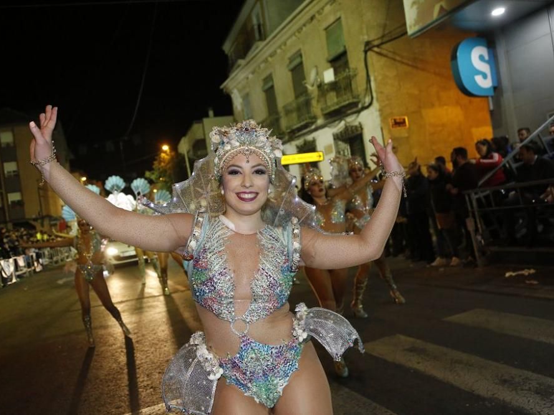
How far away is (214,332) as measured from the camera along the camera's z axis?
237 cm

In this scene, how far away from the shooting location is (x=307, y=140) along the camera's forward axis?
2386 centimetres

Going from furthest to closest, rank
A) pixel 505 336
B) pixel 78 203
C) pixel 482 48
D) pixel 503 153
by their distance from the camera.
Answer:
pixel 482 48
pixel 503 153
pixel 505 336
pixel 78 203

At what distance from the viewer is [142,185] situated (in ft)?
28.5

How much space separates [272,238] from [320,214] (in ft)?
10.9

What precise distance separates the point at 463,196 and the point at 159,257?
6919 mm

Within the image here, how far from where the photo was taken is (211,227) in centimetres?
247

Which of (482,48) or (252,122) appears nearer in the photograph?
(252,122)

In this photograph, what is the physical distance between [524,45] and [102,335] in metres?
12.3

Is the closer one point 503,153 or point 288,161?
point 503,153

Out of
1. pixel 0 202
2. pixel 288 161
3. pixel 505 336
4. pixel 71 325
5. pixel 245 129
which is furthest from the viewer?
pixel 0 202

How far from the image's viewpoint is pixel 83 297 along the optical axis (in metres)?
7.16

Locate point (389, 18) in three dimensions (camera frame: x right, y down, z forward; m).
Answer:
(4.36, -7.30, 18.75)

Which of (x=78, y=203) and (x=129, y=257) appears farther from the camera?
(x=129, y=257)

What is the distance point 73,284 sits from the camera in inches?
692

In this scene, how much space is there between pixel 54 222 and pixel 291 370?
54106 mm

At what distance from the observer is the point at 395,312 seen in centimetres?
685

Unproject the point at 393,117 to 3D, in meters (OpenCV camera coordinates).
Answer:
(4.40, -3.39, 18.30)

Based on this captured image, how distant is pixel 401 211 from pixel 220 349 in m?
10.3

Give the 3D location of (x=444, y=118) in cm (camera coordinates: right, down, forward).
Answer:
(682, -363, 1978)

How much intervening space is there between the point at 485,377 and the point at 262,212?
2.80m

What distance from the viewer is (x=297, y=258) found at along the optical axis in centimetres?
249

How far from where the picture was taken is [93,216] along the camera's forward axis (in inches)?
85.6
